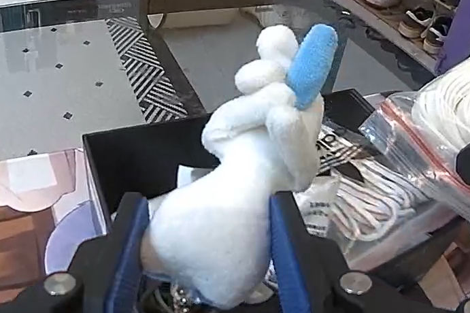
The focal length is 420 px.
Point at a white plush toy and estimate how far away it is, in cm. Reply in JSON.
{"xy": [206, 240], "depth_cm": 10.1}
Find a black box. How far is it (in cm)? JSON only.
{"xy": [138, 158], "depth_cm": 22.1}
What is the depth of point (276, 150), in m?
0.118
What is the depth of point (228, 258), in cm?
10.1
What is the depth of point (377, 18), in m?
1.757
